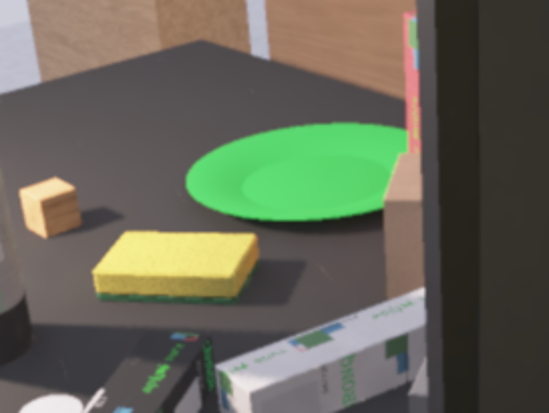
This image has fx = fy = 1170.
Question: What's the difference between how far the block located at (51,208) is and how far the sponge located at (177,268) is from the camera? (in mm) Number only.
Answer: 141

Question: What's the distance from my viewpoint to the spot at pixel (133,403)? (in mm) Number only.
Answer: 694

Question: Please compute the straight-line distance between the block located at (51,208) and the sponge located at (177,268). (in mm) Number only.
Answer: 194

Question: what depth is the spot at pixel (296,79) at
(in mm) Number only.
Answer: 1414

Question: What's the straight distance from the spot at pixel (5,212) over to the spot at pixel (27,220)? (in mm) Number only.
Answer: 252

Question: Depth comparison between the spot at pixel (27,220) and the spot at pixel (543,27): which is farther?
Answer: spot at pixel (27,220)

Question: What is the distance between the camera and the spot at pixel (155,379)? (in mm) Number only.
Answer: 719

